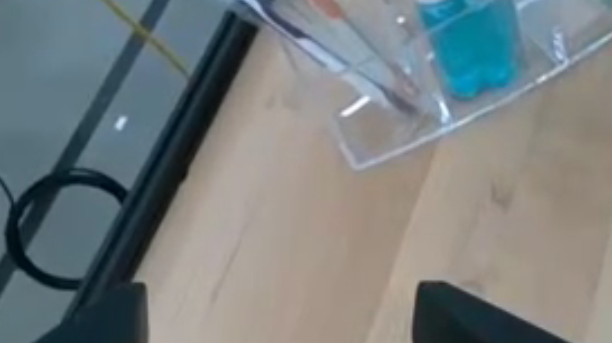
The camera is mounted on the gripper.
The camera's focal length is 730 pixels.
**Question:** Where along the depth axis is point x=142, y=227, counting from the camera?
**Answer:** approximately 45.0 centimetres

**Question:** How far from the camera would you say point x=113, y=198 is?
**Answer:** approximately 161.3 centimetres

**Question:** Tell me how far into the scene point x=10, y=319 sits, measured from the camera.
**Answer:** approximately 164.0 centimetres

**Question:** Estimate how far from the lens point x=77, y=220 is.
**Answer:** approximately 162.1 centimetres

